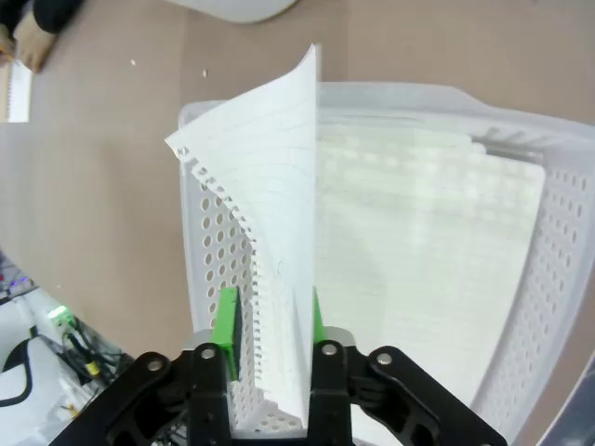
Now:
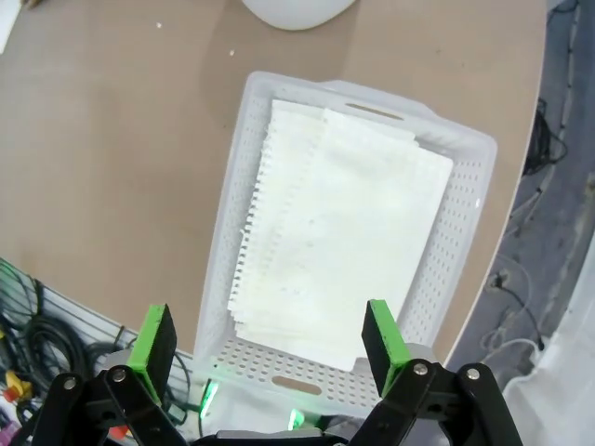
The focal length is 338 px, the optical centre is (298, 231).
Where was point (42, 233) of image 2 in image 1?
[92, 291]
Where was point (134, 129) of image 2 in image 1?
[136, 185]
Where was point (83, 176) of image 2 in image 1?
[108, 237]
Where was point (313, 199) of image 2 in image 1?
[334, 255]
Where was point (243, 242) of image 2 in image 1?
[255, 316]
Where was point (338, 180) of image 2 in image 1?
[366, 224]
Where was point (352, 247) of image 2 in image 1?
[401, 316]
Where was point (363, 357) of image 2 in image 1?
hidden
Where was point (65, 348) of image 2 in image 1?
hidden
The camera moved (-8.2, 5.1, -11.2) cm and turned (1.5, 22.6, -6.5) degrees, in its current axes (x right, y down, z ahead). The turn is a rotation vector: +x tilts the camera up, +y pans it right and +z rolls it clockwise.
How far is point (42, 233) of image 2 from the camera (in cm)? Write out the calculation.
In image 1: (92, 291)
Lens distortion: too large to triangulate
Depth ≈ 38.5 cm
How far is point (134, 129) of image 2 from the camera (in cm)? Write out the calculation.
In image 1: (136, 185)
Lens distortion: too large to triangulate
Depth ≈ 34.3 cm
